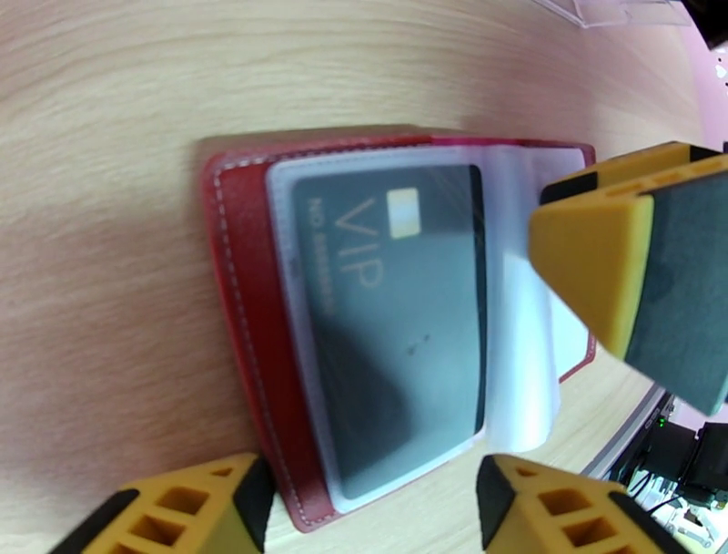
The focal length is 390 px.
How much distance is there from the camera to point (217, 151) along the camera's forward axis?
0.241ft

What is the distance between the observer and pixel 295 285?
79 millimetres

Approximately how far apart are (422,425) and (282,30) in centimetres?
11.1

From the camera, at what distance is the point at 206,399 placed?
81mm

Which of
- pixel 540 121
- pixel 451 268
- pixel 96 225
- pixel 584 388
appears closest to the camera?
pixel 96 225

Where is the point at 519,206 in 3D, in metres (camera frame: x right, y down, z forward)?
(0.044, -0.023, 0.103)

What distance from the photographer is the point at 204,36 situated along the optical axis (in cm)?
6.5

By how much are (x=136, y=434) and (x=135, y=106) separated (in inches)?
2.92

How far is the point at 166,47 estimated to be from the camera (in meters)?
0.062

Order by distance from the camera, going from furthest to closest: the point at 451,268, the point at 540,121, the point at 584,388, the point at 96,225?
the point at 584,388, the point at 540,121, the point at 451,268, the point at 96,225

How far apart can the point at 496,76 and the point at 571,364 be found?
0.125 metres

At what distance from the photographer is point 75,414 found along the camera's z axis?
6.4cm

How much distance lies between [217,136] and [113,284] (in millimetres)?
39

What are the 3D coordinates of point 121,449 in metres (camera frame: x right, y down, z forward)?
(-0.060, 0.040, 0.071)

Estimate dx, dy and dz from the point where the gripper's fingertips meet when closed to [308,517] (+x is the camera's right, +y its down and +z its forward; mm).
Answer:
(-19, 18, 3)

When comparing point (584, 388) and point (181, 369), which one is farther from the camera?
point (584, 388)

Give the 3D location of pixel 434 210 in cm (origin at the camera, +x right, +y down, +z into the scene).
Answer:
(1.7, -1.8, 9.3)

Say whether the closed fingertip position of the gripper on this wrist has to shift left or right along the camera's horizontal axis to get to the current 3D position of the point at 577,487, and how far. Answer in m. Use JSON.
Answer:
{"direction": "right", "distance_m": 0.045}

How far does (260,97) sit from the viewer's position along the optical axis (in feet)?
0.248

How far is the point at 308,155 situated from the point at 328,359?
45mm

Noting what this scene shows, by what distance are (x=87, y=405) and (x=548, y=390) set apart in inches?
5.28

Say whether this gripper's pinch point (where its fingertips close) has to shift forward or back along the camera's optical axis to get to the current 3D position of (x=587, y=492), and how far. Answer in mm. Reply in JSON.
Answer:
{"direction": "back", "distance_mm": 28}

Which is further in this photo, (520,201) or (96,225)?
(520,201)

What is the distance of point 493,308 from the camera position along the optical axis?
10.9 cm

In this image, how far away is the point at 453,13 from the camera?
0.315ft

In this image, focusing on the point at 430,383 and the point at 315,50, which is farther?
the point at 430,383

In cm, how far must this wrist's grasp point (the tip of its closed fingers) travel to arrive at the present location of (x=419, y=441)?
2.0
